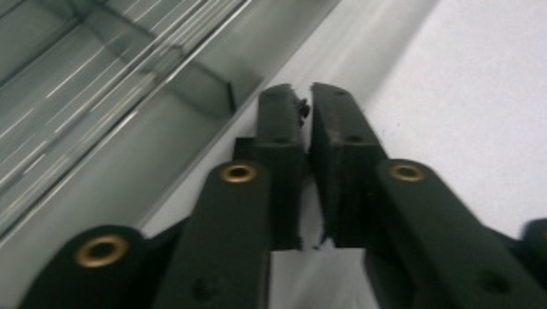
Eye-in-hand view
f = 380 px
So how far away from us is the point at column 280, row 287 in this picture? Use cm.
9.6 cm from the camera.

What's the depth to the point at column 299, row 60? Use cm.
Estimated at 12.4 cm.

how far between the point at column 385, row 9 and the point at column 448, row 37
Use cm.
Roughly 2.4 cm in a straight line.

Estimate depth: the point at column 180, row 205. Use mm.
98 mm, roughly.

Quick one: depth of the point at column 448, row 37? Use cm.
Somewhere near 12.7 cm.

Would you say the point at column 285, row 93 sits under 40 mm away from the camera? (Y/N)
N.

